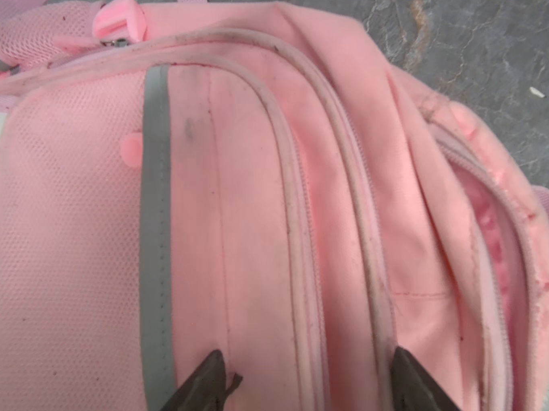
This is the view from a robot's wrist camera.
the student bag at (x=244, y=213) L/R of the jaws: left
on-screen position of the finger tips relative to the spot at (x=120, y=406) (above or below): above
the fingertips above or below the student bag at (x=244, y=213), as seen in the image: below
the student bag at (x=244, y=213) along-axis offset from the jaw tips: 3 cm
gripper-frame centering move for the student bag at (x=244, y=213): 2 cm to the left, then 4 cm up
